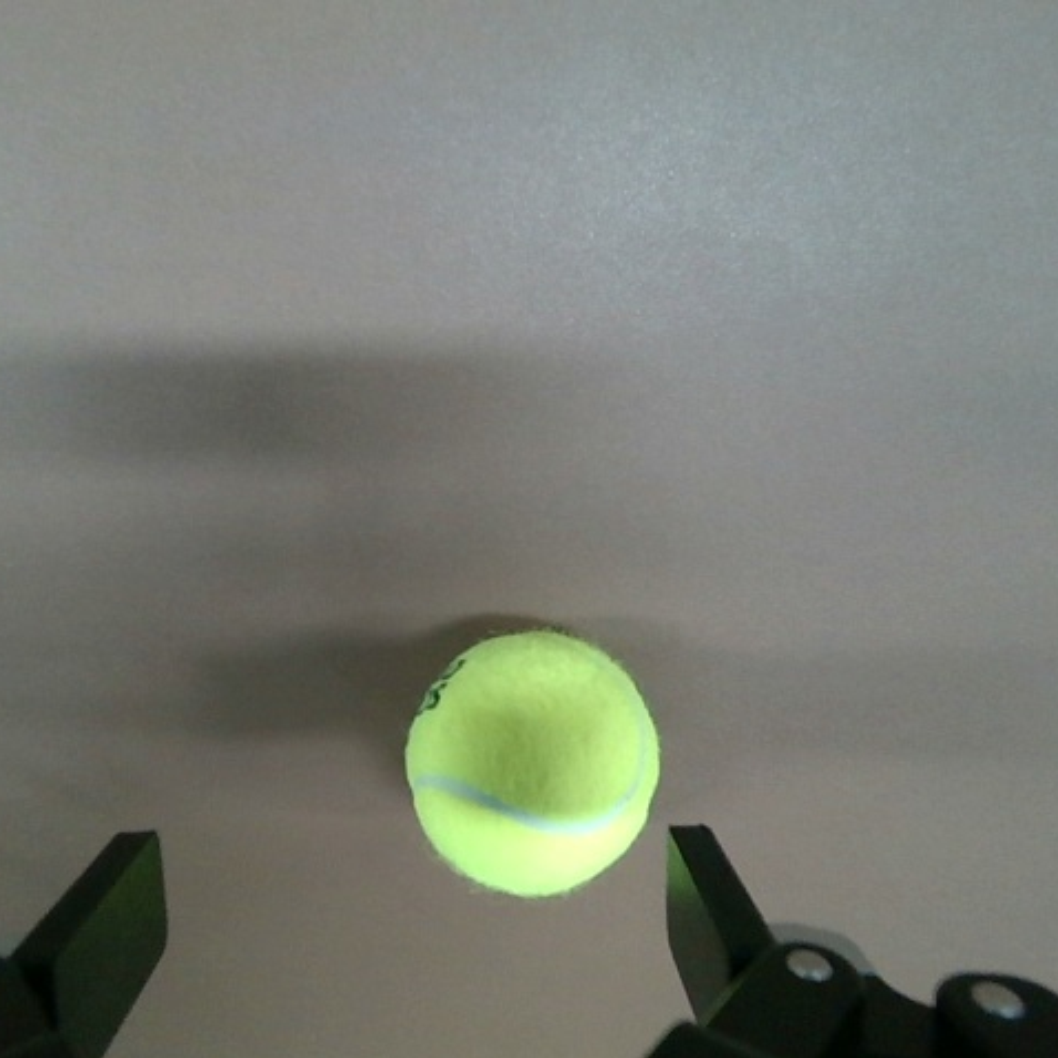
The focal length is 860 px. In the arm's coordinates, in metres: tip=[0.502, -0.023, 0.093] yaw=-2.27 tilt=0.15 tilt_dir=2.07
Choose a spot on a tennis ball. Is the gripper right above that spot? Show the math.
Tennis ball: at (532, 760)
Spot straight below the gripper: (439, 710)
Gap right in the image: about 0.023 m
Gap up in the image: about -0.007 m
Image right, in the arm's axes = (cos(yaw), sin(yaw)) = (cos(-2.27), sin(-2.27)) = (-0.644, -0.765)
Image up, in the arm's axes = (-sin(yaw), cos(yaw)) = (0.765, -0.644)
Move = gap right * image right + gap up * image up = 0.023 * (-0.644, -0.765) + (-0.007) * (0.765, -0.644) = (-0.020, -0.013) m
Goal = tip + move = (0.502, -0.023) + (-0.020, -0.013) = (0.482, -0.036) m
Distance to move = sqrt((-0.020)^2 + (-0.013)^2) = 0.024 m
Lined up (within 0.02 m)? 0.024 >= 0.02, so no
